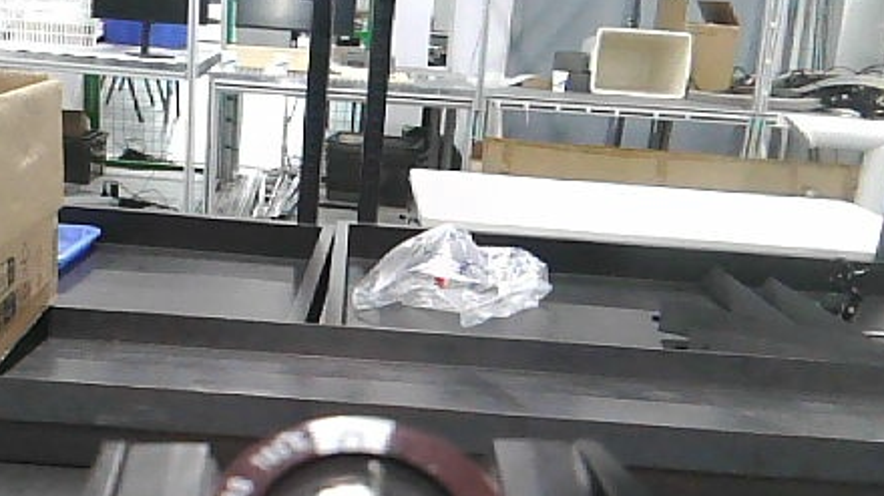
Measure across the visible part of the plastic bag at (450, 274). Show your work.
Physical span ≈ 28.7 cm
Edge pixels: (379, 262), (550, 291)
Span in the image = √((550 - 379)² + (291 - 262)²) = 173 px
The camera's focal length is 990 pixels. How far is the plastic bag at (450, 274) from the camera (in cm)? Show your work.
Distance from the camera = focal length · physical span / span in the image = 990 · 28.7 / 173 = 164.2 cm
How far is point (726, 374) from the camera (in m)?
1.09
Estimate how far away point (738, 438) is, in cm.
81.4
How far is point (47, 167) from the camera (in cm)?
102.4
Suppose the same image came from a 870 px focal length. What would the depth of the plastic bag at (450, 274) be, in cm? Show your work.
Distance from the camera = focal length · physical span / span in the image = 870 · 28.7 / 173 = 144.3 cm
